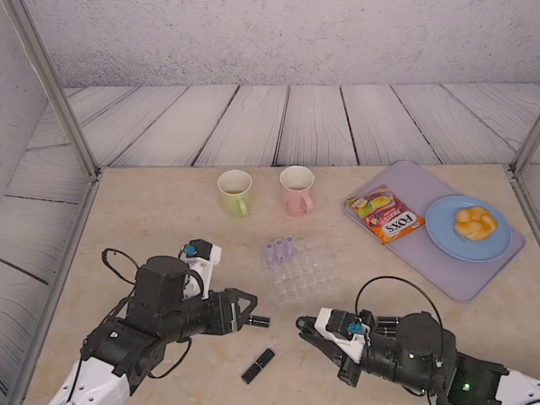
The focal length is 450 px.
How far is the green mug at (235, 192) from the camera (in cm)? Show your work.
Opposite edges: (235, 167), (235, 218)
Actual span: about 12.5 cm
Span in pixels = 218 - 167 = 51 px
Depth = focal length * actual span / span in pixels = 450 * 12.5 / 51 = 110.3 cm
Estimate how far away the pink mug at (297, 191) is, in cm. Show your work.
Opposite edges: (297, 164), (297, 218)
Actual span: about 12.8 cm
Span in pixels = 218 - 164 = 54 px
Depth = focal length * actual span / span in pixels = 450 * 12.8 / 54 = 106.7 cm
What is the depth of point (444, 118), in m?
1.148
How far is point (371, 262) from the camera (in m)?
1.045
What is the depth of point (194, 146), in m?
1.222
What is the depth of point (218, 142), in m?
1.205
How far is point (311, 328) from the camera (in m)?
0.692
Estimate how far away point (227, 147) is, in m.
1.219
